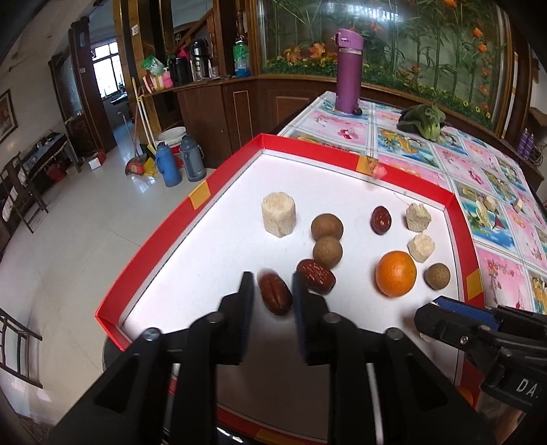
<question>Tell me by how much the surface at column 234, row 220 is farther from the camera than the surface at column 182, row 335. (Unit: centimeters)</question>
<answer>11.5 cm.</answer>
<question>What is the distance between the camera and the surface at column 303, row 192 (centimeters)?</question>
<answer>20.9 cm.</answer>
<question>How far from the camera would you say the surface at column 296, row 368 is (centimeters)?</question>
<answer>10.3 cm.</answer>
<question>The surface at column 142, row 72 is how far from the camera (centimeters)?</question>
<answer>115.2 cm.</answer>
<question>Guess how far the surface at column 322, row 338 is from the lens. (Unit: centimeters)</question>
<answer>7.0 cm.</answer>
